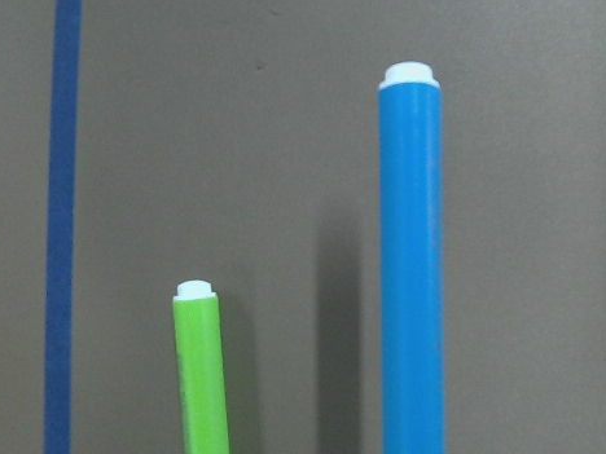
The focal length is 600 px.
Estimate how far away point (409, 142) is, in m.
0.126
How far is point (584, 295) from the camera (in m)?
0.209
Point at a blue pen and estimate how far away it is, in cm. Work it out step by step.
Pixel: (409, 291)
Edge pixels: (381, 299), (442, 299)
Apparent size = 442 − 381 = 61 px
Real size ≈ 1.3 cm
Distance = focal length × real size / apparent size = 600 × 1.3 / 61 = 12.8 cm
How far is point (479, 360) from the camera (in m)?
0.209
